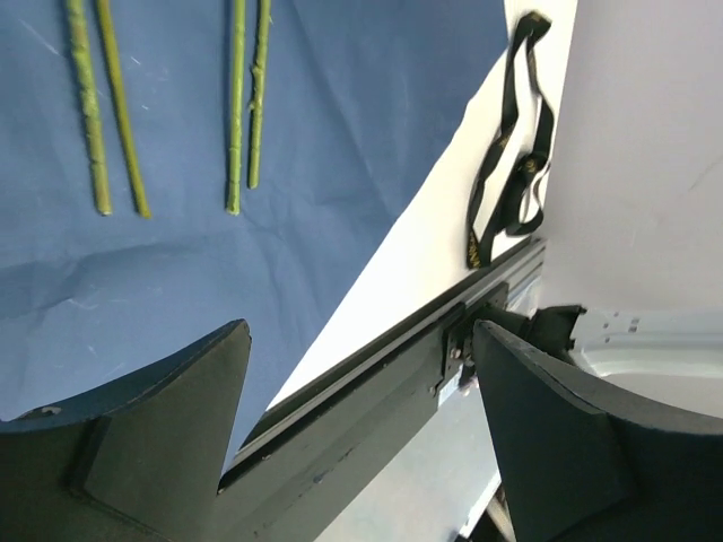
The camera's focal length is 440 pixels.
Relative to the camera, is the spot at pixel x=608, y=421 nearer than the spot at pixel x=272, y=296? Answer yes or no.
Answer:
Yes.
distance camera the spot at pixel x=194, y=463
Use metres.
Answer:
0.103 m.
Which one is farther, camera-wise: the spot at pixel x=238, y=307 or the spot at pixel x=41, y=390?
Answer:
The spot at pixel x=238, y=307.
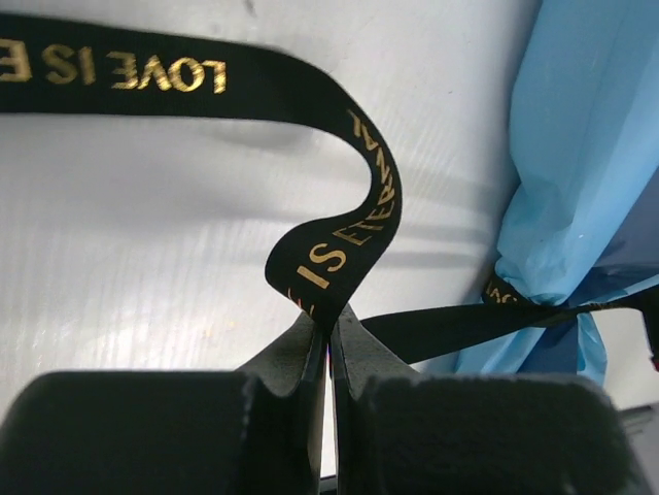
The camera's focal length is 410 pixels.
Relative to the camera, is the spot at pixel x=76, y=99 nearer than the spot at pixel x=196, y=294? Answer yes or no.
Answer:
Yes.
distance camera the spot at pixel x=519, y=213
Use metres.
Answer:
0.214 m.
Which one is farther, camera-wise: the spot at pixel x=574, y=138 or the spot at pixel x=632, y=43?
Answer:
The spot at pixel x=574, y=138.
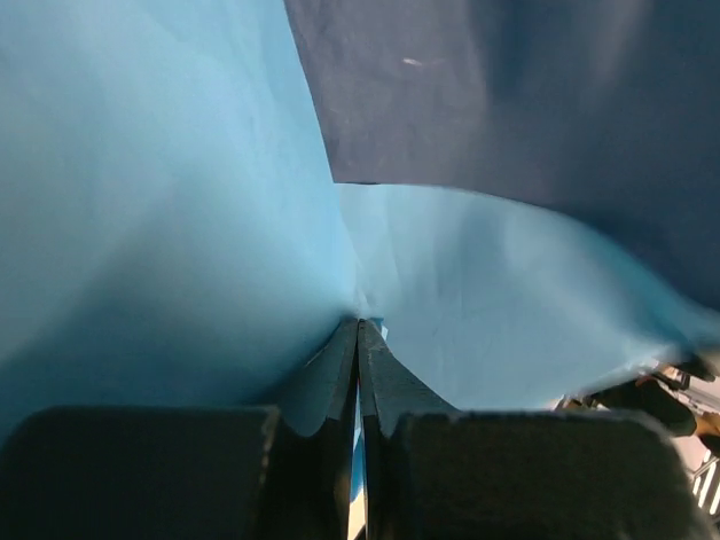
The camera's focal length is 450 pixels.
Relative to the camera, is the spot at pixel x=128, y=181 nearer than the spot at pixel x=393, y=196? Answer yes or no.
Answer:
Yes.
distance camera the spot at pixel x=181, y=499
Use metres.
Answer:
0.029 m.
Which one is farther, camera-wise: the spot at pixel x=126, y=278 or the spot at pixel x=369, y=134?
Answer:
The spot at pixel x=369, y=134.
